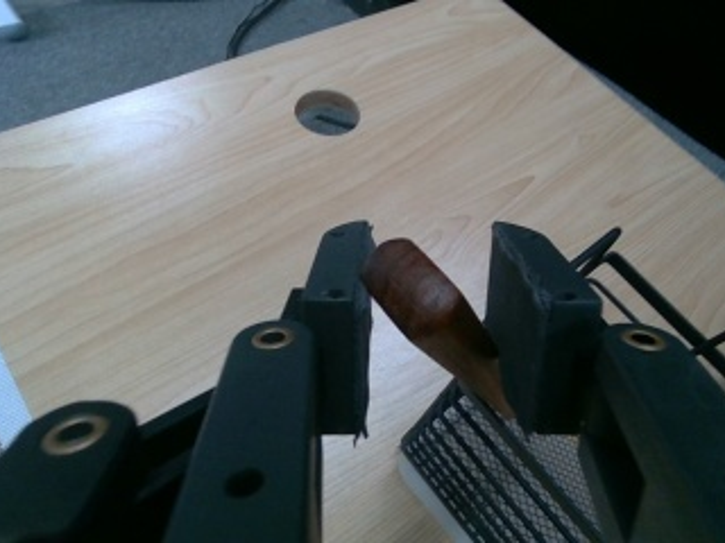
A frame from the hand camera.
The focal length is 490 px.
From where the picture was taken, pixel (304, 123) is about 373 mm away.
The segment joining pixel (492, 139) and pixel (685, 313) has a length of 191 mm.
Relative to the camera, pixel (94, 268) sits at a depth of 293 mm.
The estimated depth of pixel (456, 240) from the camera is 331 mm.
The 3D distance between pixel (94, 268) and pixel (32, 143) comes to 109 mm.
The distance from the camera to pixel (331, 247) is 99 mm.
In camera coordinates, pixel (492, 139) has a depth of 386 mm.
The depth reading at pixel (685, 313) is 323 mm.
